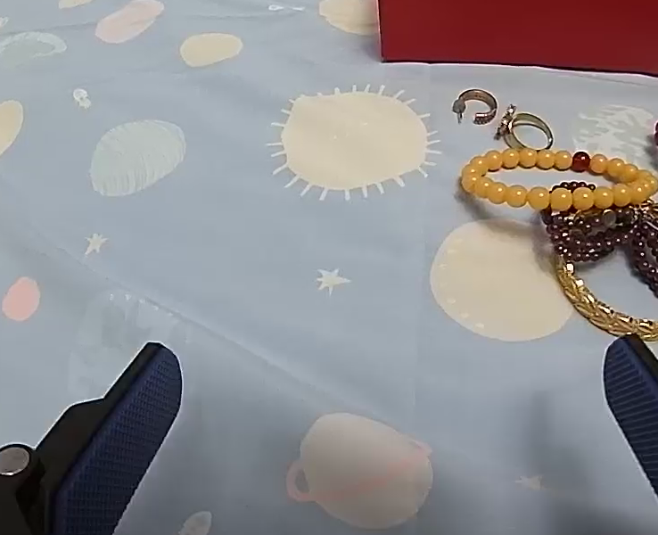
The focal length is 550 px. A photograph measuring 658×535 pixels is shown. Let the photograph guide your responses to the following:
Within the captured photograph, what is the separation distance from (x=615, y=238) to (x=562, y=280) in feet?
0.07

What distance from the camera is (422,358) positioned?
0.16 meters

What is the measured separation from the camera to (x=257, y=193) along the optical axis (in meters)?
0.21

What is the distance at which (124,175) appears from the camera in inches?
8.69

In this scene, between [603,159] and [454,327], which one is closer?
[454,327]

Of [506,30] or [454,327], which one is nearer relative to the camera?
[454,327]

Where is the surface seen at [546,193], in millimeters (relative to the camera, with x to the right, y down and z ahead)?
(70, -23, 166)

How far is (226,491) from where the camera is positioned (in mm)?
145

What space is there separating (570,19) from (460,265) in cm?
12.8

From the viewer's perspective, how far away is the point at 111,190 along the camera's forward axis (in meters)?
0.22

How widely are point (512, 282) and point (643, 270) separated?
0.153 ft

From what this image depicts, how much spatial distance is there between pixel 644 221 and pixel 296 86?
16.2 centimetres

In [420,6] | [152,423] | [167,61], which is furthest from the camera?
[167,61]

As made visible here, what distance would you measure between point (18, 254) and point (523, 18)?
24.0 cm

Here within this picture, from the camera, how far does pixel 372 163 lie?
0.21 m

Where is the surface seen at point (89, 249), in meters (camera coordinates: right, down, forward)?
(-0.093, -0.005, 0.200)

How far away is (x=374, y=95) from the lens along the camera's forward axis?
233 mm

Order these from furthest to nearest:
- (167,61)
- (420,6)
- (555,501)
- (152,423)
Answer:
1. (167,61)
2. (420,6)
3. (555,501)
4. (152,423)

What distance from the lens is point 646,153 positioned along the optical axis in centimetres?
19.7

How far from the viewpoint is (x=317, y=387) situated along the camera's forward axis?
0.529ft

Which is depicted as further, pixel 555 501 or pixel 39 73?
pixel 39 73

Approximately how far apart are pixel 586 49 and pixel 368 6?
12.4cm

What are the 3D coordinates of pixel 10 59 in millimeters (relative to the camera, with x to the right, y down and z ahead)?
(-213, -126, 297)
